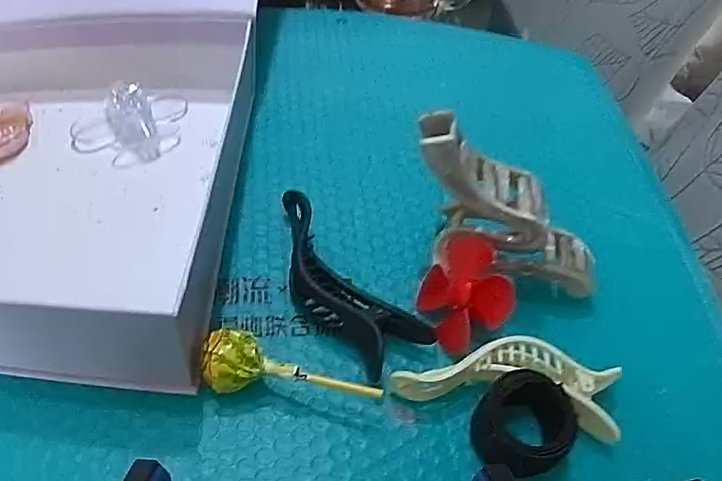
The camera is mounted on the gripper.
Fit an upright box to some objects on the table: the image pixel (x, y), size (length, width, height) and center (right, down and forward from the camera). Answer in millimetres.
- yellow lollipop: [231, 359], [73, 21, 23], [-28, 54, 237] mm
- black hair clip: [333, 304], [107, 39, 19], [-15, 17, 274] mm
- red propeller: [463, 286], [46, 32, 33], [47, 24, 270] mm

